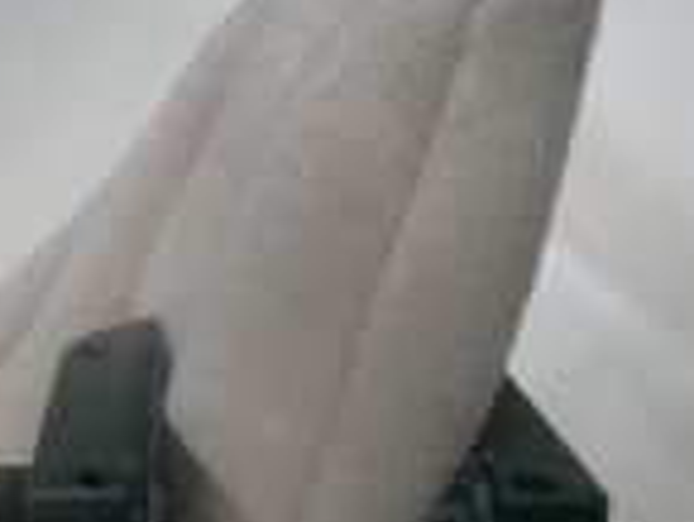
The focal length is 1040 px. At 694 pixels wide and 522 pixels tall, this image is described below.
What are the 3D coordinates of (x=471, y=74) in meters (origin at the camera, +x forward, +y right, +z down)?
(0.081, 0.009, -0.014)

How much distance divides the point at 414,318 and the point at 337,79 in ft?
0.064

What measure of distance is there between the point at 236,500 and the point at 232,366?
1.1cm

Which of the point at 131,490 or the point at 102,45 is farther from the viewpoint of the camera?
the point at 102,45

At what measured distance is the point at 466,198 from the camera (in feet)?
0.268

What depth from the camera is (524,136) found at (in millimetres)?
82

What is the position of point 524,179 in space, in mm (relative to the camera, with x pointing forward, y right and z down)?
(83, 13, -6)

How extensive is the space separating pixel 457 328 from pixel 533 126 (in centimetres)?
1.6

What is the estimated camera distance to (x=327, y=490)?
0.081m

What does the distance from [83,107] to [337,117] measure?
0.146m

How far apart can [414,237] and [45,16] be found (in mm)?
139

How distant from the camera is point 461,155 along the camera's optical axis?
0.082 m

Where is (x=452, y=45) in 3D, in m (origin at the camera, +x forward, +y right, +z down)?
(0.081, 0.007, -0.016)

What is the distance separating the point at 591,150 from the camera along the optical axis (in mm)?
233

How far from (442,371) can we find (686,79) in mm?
131

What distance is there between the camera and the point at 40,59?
20.2 centimetres

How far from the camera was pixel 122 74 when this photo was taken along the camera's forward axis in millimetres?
218

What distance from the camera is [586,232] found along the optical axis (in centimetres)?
25.2

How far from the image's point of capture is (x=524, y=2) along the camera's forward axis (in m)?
0.081

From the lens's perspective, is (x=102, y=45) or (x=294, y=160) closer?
(x=294, y=160)
